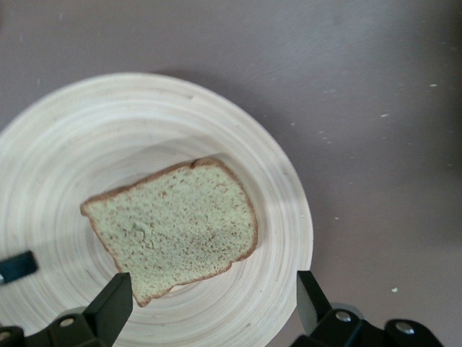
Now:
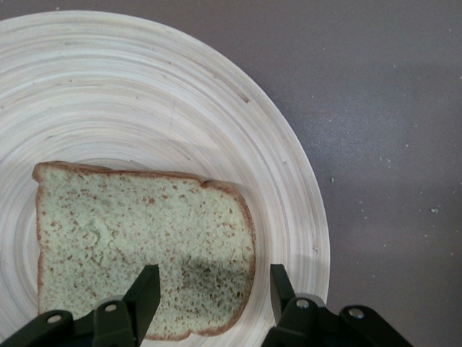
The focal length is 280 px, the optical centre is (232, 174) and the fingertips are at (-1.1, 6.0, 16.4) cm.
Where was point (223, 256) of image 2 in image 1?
[227, 206]
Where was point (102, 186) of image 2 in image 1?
[128, 198]
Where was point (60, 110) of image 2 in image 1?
[74, 163]
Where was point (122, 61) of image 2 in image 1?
[96, 111]
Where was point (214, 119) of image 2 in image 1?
[177, 119]
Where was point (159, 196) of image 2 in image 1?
[167, 187]
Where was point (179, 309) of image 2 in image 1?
[217, 252]
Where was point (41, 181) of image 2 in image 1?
[89, 215]
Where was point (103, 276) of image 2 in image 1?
[159, 254]
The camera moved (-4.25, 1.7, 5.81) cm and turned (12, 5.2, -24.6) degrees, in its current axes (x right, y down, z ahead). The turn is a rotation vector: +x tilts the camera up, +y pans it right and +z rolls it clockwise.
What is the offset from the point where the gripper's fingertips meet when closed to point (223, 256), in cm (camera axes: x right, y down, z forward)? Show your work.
Same point in image 1: (227, 206)
Lens distortion: small
With the camera's turn undone = (227, 206) rotated by (-12, -5.2, 24.6) degrees = (175, 256)
Shift in x = 175 - 223 = -48 px
Pixels from centre = 175 - 232 = -57 px
Depth = (focal length · move right - pixels from centre · move ahead) / shift = (280 · (-4.25) - (-57) · 5.81) / (-48) = (-1190 - (-331.17)) / (-48) = -858.83 / (-48) = 17.9 cm
Right of the camera = (x - centre x) · depth / focal length = (223 - 232) · 17.9 / 280 = -0.6 cm
Down from the camera = (y - centre y) · depth / focal length = (256 - 174) · 17.9 / 280 = 5.2 cm
From the fingertips = (right, down, depth) - fingertips = (-0.6, 5.2, 17.9) - (-1.1, 6.0, 16.4) = (0.5, -0.8, 1.5) cm
Between the fingers? no
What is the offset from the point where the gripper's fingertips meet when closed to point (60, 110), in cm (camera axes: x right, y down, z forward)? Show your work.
Same point in image 1: (74, 163)
Lens distortion: small
With the camera's turn undone = (74, 163) rotated by (-12, -5.2, 24.6) degrees = (49, 147)
Shift in y = 147 - 110 = 37 px
Pixels from centre = 147 - 174 = -27 px
Depth = (focal length · move down - pixels from centre · move ahead) / shift = (280 · 1.7 - (-27) · 5.81) / 37 = (476 - (-156.87)) / 37 = 632.87 / 37 = 17.1 cm
Right of the camera = (x - centre x) · depth / focal length = (60 - 232) · 17.1 / 280 = -10.5 cm
Down from the camera = (y - centre y) · depth / focal length = (110 - 174) · 17.1 / 280 = -3.9 cm
From the fingertips = (right, down, depth) - fingertips = (-10.5, -3.9, 17.1) - (-1.1, 6.0, 16.4) = (-9.4, -9.9, 0.7) cm
Between the fingers? no
